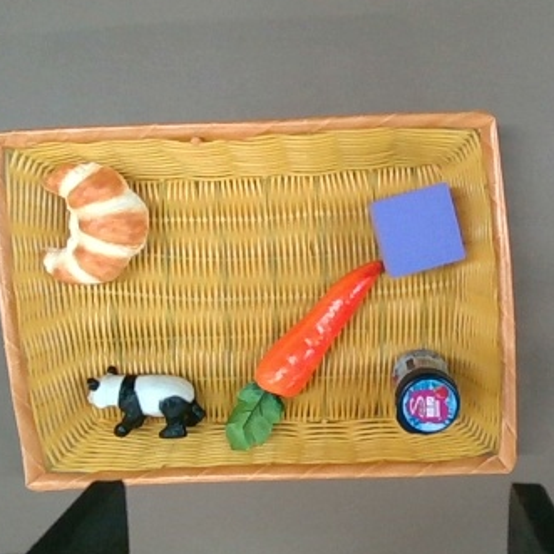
**Told to pick the object farther right in the photo, which should the robot choose: the croissant at x=109, y=215 or the purple block at x=417, y=231?
a. the croissant
b. the purple block**
b

**Would shoving the croissant at x=109, y=215 leftward bring it closer to the middle of the picture?
a. no
b. yes**
a

**Seen from the camera, does reaching the carrot at x=288, y=365 from its left put the hand between the purple block at x=417, y=231 and the carrot at x=288, y=365?
a. no
b. yes**
a

**To fill a windowsill from end to end, which would you need a greater number of, the basket at x=258, y=203 or the purple block at x=417, y=231?
a. the purple block
b. the basket**
a

